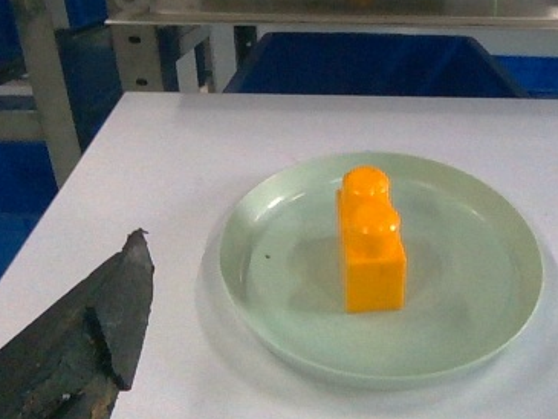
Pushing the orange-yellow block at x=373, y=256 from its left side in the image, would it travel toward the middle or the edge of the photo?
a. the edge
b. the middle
a.
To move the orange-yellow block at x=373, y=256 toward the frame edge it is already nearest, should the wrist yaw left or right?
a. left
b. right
a.
